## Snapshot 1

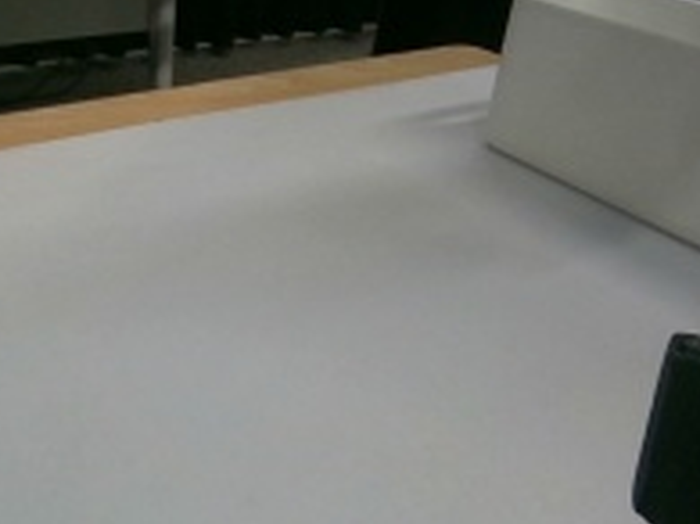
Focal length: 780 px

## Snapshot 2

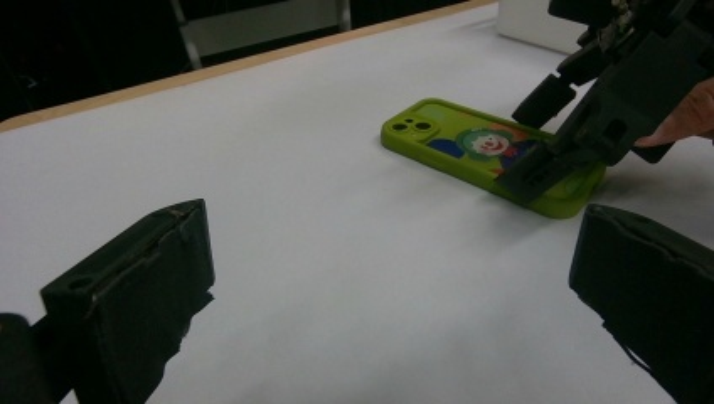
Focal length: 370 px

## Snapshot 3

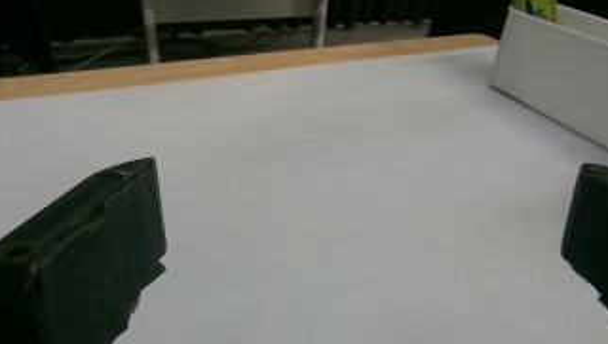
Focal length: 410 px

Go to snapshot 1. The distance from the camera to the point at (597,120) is 47.1 cm.
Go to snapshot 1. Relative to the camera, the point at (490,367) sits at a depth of 33.4 cm.
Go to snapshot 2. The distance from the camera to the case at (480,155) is 25.7 cm.
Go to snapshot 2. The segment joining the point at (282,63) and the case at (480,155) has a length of 29.6 cm.
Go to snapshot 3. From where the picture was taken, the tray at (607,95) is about 38.1 cm away.
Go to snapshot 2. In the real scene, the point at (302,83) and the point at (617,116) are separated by 30.6 cm, point to point.
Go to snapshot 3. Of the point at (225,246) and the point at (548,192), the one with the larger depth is the point at (548,192).
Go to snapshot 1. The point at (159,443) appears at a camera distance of 26.1 cm.
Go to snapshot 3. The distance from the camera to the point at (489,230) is 29.3 cm.
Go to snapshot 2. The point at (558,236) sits 21.2 cm from the camera.
